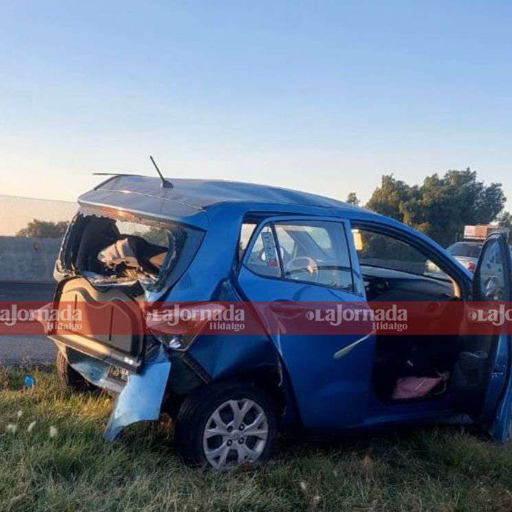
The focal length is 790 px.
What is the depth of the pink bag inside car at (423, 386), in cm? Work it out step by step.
Endpoints: (393, 389), (443, 384)
True size: about 34.3 cm
Size in the image = sqrt((443 - 393)^2 + (389 - 384)^2) = 50 px
Depth = focal length * true size / size in the image = 790 * 34.3 / 50 = 541.9 cm
